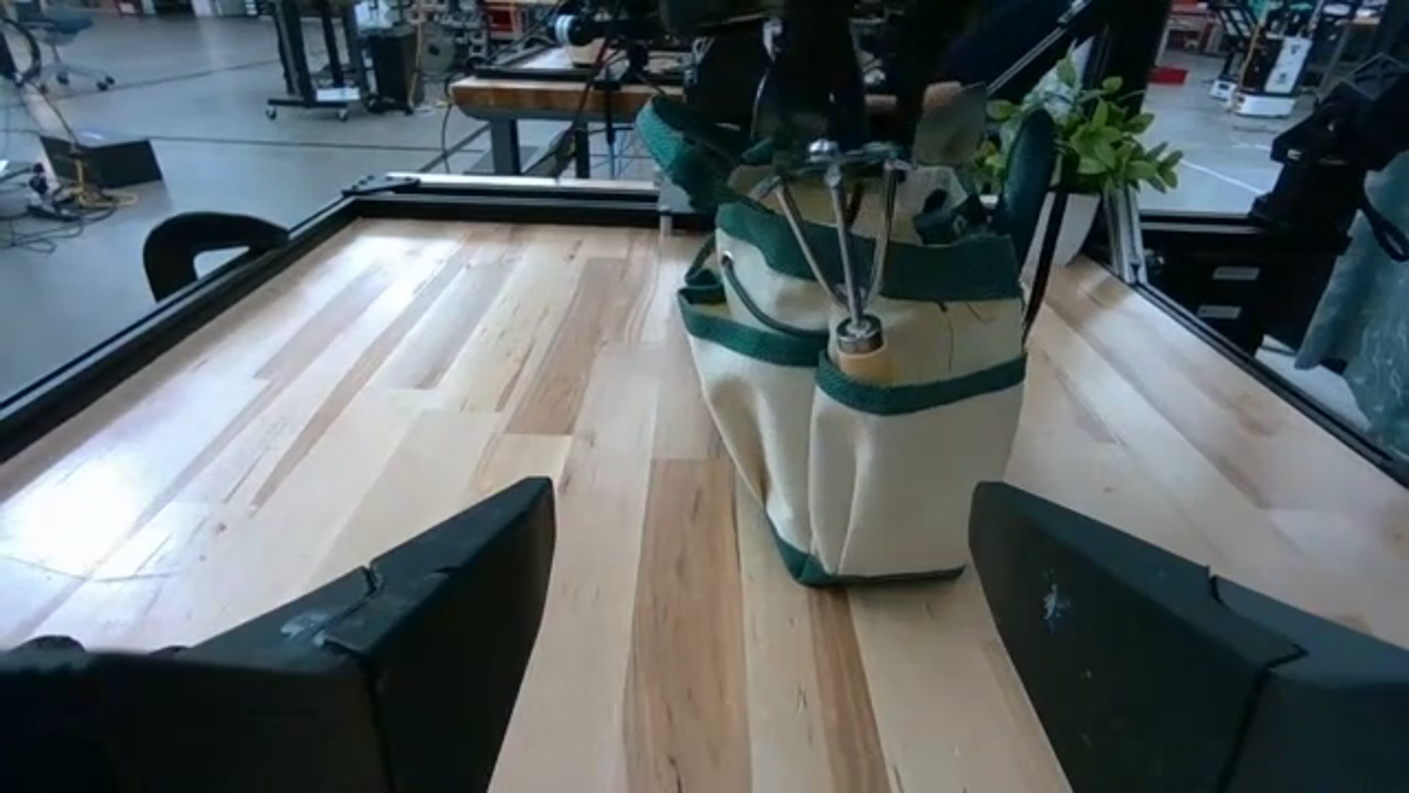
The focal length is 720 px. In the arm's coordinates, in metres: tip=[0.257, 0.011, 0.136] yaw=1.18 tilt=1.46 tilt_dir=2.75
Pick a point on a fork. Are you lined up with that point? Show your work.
Fork: pixel (848, 254)
Going straight down, the gripper lands: below the picture
Error right in the picture ≈ 0.034 m
Error up in the picture ≈ 0.137 m
Picture right, in the arm's axes = (cos(yaw), sin(yaw)) = (cos(1.18), sin(1.18)) = (0.381, 0.925)
Picture up, in the arm's axes = (-sin(yaw), cos(yaw)) = (-0.925, 0.381)
Move = error right × picture right + error up × picture up = 0.034 × (0.381, 0.925) + 0.137 × (-0.925, 0.381) = (-0.114, 0.084) m
New position = tip + move = (0.257, 0.011) + (-0.114, 0.084) = (0.143, 0.095) m
Length of the move = √((-0.114)² + 0.084²) = 0.142 m
Lined up (within 0.02 m)? 0.142 ≥ 0.02, so no
